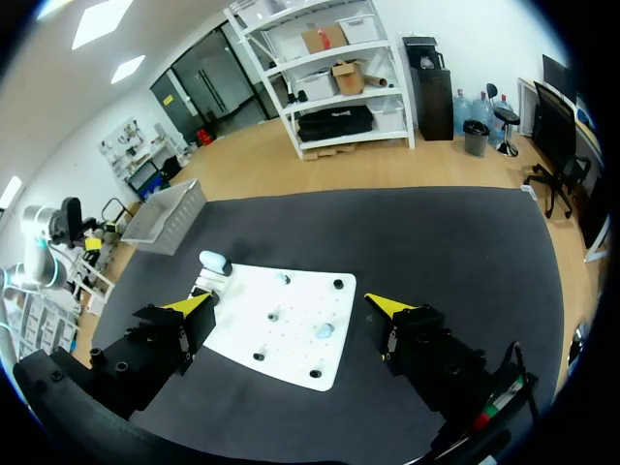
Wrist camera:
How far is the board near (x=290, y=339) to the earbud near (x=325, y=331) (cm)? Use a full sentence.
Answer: As the crow flies, the board near (x=290, y=339) to the earbud near (x=325, y=331) is 4.9 cm.
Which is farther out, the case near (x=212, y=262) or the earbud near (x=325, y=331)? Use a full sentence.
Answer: Looking at the case near (x=212, y=262) and the earbud near (x=325, y=331), the one further back is the case.
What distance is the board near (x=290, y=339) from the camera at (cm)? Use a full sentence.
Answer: The camera sees the board near (x=290, y=339) at a depth of 24.0 cm.
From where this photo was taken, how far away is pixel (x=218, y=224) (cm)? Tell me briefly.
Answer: Pixel (x=218, y=224) appears at a camera distance of 48.6 cm.
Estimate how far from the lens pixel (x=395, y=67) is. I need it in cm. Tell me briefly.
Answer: The camera is separated from pixel (x=395, y=67) by 122.0 cm.
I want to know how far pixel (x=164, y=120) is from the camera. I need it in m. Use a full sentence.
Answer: From the viewpoint of this photo, pixel (x=164, y=120) is 3.380 m away.
